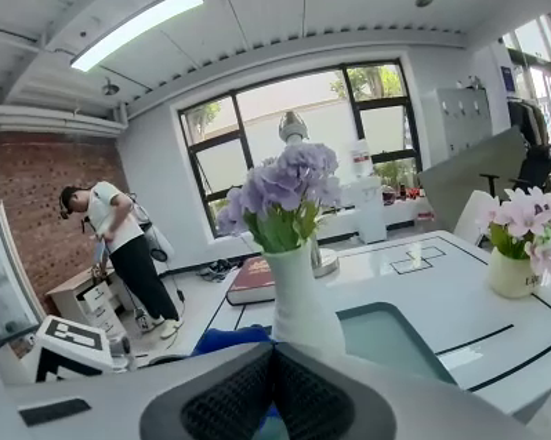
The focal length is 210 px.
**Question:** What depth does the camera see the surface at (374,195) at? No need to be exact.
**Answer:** 2.47 meters.

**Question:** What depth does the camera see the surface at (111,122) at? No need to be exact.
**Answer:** 2.50 meters.

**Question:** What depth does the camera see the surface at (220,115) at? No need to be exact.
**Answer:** 3.07 meters.

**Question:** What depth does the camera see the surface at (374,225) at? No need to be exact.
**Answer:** 2.56 meters.

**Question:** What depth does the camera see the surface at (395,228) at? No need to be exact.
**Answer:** 2.81 meters.

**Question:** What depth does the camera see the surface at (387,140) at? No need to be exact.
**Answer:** 2.95 meters.

